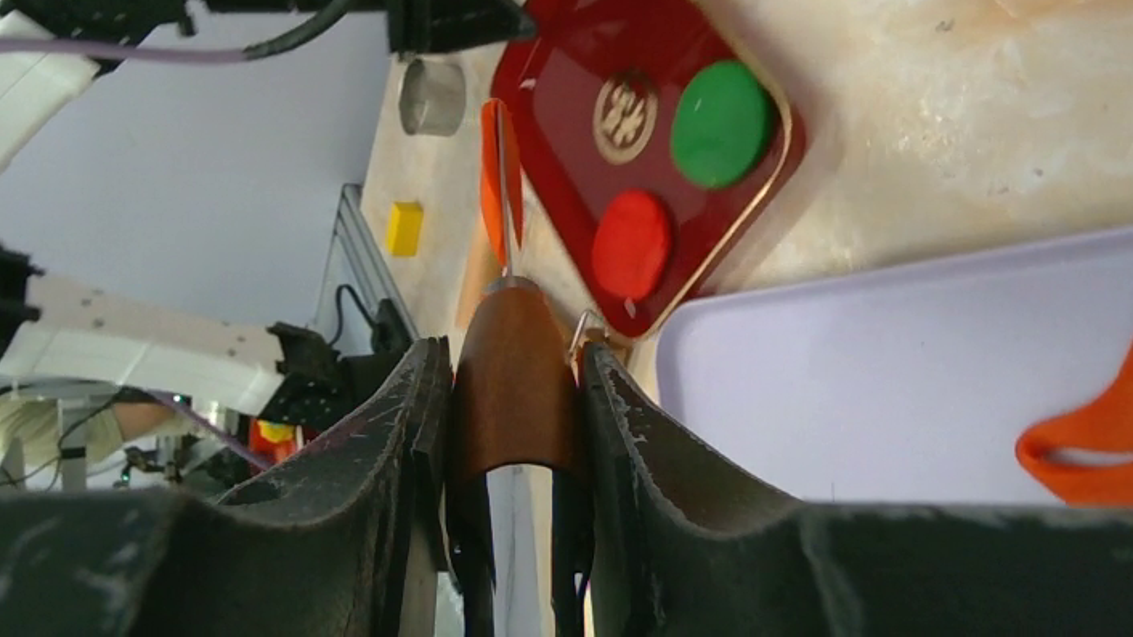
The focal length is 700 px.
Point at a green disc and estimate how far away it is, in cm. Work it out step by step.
Pixel: (726, 122)
Edges: (677, 168), (760, 86)
Size in the image = √((760 − 677)² + (168 − 86)²) = 117 px
Real size ≈ 6.1 cm
Distance = focal length × real size ÷ size in the image = 700 × 6.1 ÷ 117 = 36.5 cm
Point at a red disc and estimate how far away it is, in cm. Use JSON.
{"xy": [631, 247], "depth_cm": 39.9}
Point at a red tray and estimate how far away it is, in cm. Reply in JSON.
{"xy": [626, 34], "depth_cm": 41.3}
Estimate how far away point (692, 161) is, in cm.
35.7
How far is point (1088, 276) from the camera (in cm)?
21.9
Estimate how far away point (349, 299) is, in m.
0.87
